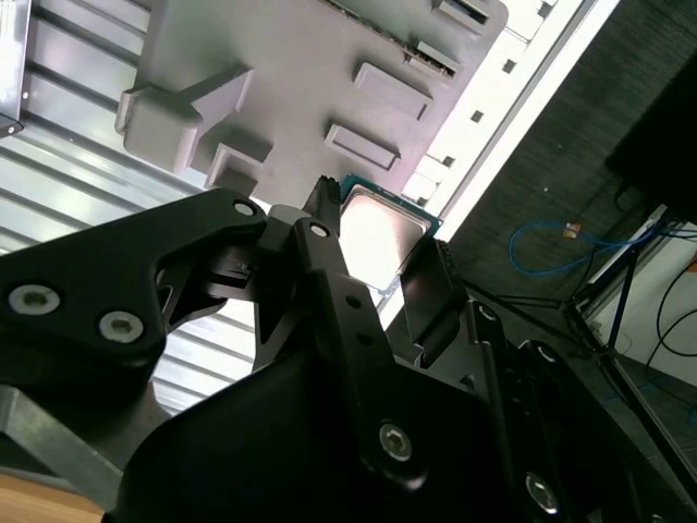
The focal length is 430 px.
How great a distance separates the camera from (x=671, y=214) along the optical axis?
3.291 feet

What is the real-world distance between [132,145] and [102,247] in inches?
5.60

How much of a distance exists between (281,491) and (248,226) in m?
0.06

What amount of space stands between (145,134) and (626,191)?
1.37 meters

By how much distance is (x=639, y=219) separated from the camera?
49.99 inches

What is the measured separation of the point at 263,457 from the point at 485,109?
1.054 feet

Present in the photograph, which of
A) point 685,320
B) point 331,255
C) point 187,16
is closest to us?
point 331,255

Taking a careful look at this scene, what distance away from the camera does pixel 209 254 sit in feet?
0.32

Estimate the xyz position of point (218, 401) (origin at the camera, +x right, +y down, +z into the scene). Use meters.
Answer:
(-0.019, 0.021, 0.064)

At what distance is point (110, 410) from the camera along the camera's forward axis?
64mm

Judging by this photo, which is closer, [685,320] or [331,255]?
[331,255]

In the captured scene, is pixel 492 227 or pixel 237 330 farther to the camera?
pixel 492 227

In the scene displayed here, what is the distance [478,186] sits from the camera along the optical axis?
1.168 ft

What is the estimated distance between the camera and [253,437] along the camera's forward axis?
6.1cm

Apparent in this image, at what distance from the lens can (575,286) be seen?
4.574 ft

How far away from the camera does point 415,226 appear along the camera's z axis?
0.486 feet

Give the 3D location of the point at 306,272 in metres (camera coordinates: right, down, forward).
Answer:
(-0.009, 0.003, 0.094)

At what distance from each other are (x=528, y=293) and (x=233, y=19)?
1.34 m

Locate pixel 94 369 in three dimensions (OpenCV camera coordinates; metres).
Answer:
(-0.035, 0.015, 0.060)

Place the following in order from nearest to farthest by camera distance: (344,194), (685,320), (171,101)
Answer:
(344,194), (171,101), (685,320)

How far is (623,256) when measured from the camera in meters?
1.07

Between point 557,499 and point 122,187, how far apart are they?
387mm

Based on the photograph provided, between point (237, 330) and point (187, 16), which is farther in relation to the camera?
point (237, 330)
